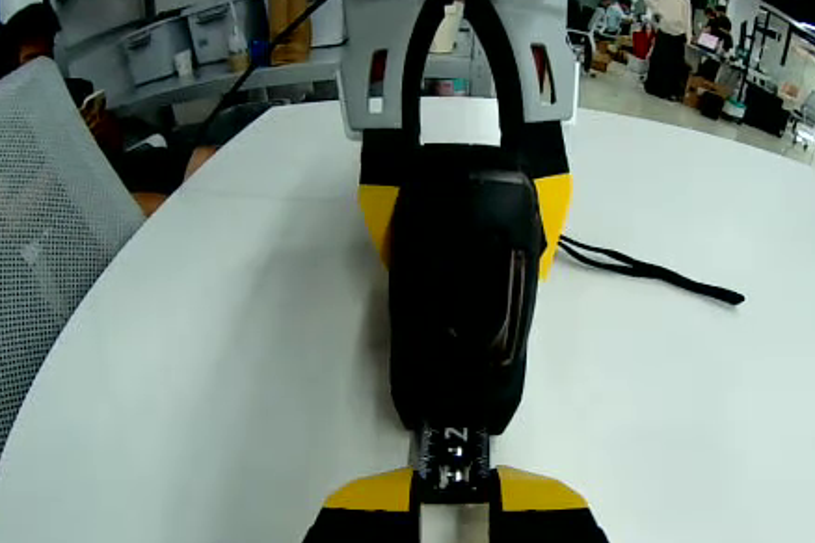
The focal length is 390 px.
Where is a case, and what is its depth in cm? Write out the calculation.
Position in the image: (466, 291)
Edge pixels: (389, 285), (536, 292)
Apparent span = sqrt((536 - 389)**2 + (292 - 285)**2) = 147 px
Physical span ~ 4.3 cm
Distance = focal length * physical span / apparent span = 390 * 4.3 / 147 = 11.4 cm
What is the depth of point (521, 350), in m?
0.12
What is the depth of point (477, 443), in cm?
12.1
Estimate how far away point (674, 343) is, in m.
0.18
